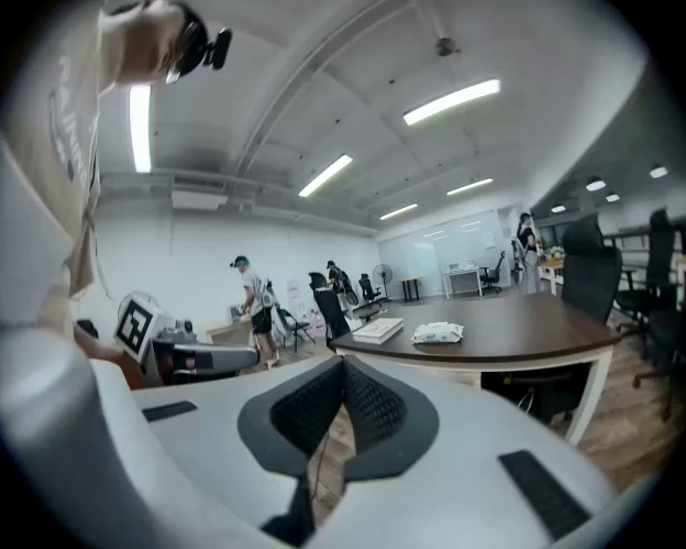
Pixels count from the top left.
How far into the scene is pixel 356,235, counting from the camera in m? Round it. 5.9 metres
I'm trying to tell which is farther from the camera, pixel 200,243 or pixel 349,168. pixel 349,168
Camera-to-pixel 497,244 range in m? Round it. 3.7 metres
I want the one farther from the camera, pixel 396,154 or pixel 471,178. pixel 471,178
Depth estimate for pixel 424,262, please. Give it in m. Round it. 5.3 metres
